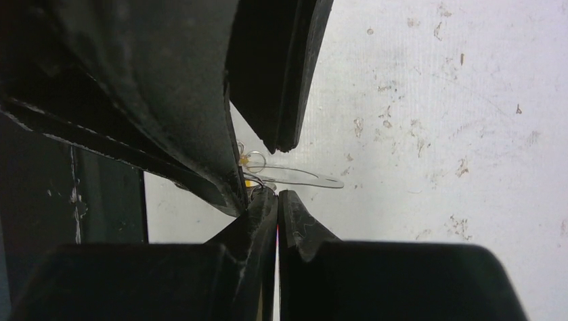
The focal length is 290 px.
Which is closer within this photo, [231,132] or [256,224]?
[231,132]

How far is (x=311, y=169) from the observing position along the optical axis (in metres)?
0.32

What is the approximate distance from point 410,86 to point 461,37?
3.13 inches

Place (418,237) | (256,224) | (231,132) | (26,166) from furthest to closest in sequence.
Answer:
(418,237) → (26,166) → (256,224) → (231,132)

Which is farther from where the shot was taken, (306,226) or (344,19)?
(344,19)

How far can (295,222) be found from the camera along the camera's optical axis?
9.7 centimetres

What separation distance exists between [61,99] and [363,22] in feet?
1.01

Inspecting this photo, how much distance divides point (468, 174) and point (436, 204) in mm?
51

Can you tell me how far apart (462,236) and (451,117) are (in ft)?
0.46

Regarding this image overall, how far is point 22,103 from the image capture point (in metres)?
0.06

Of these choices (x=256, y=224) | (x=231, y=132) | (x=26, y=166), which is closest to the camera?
(x=231, y=132)

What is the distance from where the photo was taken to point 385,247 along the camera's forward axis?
0.03 metres

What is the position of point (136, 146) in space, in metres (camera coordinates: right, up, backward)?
(-0.041, 0.004, -0.082)

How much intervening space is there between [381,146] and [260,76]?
0.818 ft

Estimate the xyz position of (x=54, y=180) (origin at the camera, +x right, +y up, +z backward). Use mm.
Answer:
(-228, -20, -287)

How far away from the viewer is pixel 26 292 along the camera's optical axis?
31 millimetres

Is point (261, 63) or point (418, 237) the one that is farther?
point (418, 237)

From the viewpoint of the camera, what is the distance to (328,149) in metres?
0.32

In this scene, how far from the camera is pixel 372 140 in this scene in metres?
0.32

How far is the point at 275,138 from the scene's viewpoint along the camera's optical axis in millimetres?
126

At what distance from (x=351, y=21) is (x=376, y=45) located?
3.6 centimetres

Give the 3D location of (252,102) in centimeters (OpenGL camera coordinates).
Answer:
(-1.2, 2.3, -11.6)

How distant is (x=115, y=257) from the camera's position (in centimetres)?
3.3
